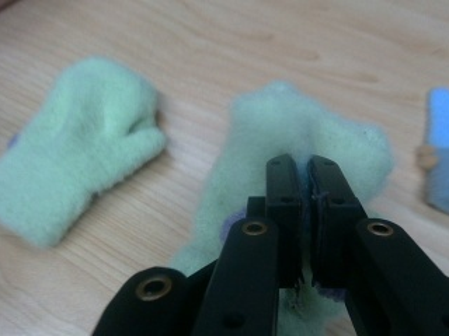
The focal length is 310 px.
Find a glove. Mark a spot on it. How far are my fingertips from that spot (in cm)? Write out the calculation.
Where the fingertips would meet: at (293, 185), depth ≈ 11.2 cm
Glove: at (90, 136), depth ≈ 17.4 cm
Forward = object depth − fingertip depth = 17.4 − 11.2 = 6.2 cm
Right of the fingertips ≈ -11.1 cm
Down from the fingertips ≈ -2.4 cm
Distance = √(forward² + right² + down²) = √(6.2² + (-11.1)² + (-2.4)²) = 12.9 cm
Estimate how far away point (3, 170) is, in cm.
16.4
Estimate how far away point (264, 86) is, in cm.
22.8
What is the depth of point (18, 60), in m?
0.225
